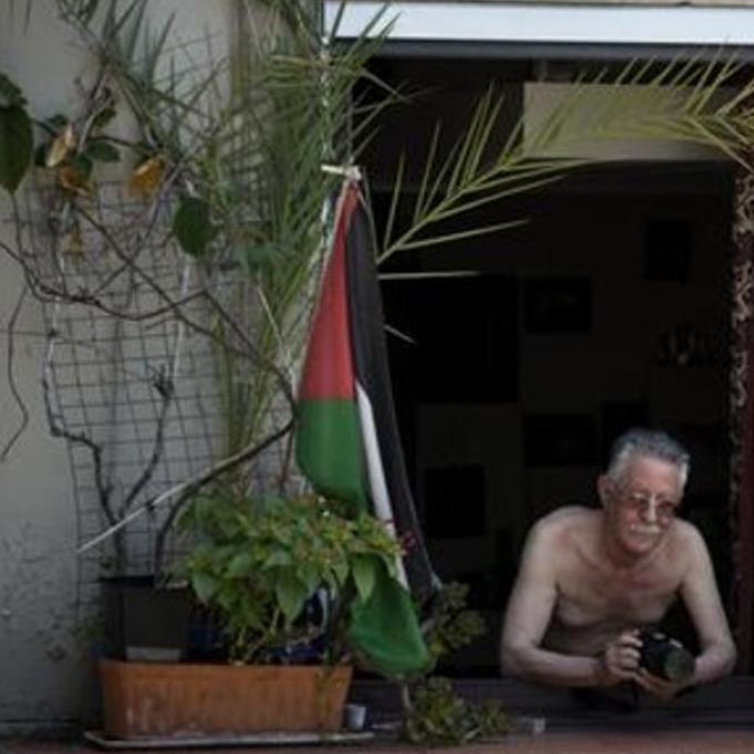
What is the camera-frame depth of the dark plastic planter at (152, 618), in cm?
734.4
